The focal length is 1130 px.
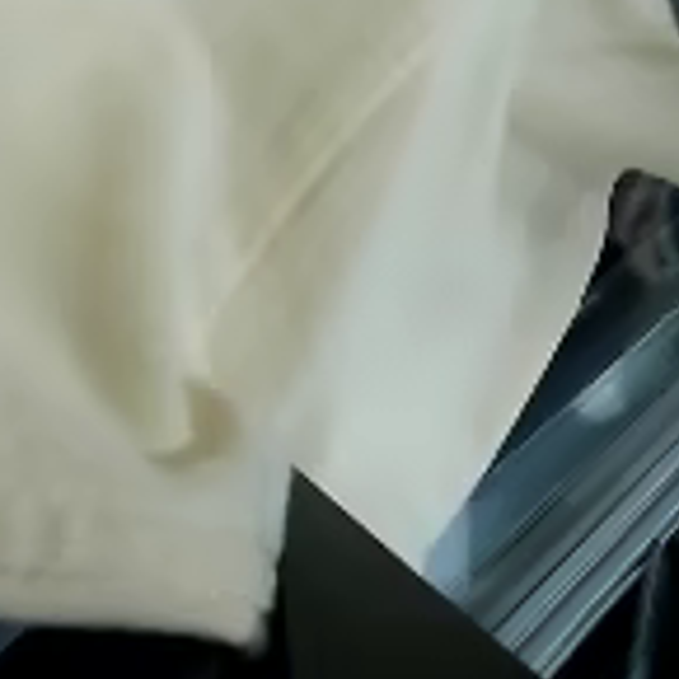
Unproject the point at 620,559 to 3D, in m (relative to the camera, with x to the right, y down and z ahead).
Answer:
(0.109, 0.085, 0.447)

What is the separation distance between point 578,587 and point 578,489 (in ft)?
0.148

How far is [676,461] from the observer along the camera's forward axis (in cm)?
46.8

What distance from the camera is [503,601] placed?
0.398 meters

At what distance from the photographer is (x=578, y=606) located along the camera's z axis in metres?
0.428

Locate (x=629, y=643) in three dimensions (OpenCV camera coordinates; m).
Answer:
(0.123, 0.130, 0.490)

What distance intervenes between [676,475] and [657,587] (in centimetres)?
5.1

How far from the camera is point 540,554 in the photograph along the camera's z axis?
40.8 centimetres

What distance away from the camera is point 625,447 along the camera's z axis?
0.428 metres

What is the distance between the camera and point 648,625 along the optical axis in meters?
0.500

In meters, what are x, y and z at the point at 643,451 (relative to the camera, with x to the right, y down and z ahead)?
(0.116, 0.043, 0.442)

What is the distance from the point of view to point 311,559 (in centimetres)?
14.5

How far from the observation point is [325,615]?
138mm

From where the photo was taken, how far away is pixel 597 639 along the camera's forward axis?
458mm

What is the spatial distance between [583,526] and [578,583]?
2.3cm
